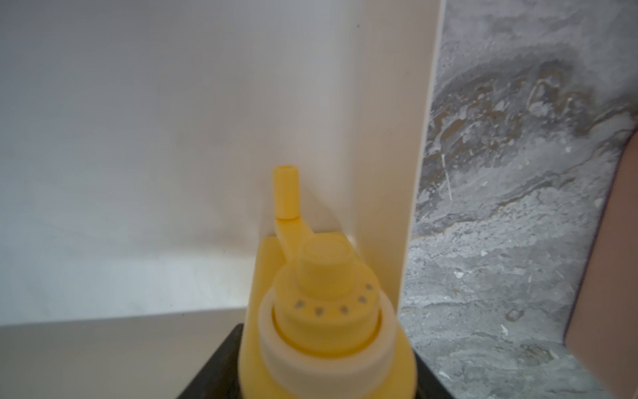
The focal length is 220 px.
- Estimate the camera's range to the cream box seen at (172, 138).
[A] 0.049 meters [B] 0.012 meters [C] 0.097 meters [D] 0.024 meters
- C
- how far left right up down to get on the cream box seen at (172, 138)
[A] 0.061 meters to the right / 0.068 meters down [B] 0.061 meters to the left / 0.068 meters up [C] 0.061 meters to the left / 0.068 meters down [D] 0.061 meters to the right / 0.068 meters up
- B
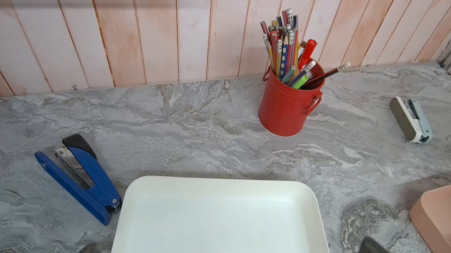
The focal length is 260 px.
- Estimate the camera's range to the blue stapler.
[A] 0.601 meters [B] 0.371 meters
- B
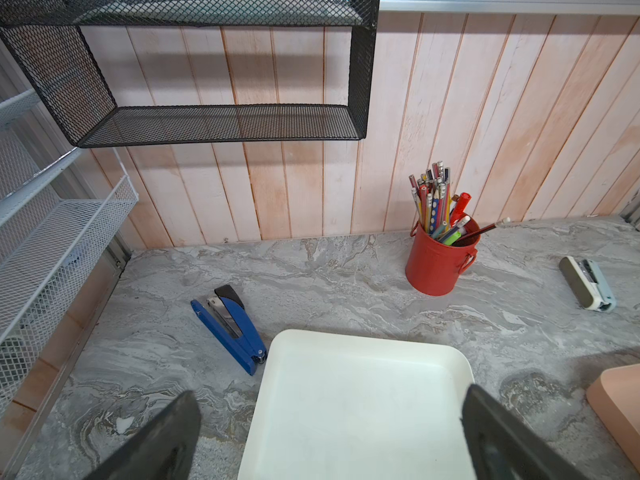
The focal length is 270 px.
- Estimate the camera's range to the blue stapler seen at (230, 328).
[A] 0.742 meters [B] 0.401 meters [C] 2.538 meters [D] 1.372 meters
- B
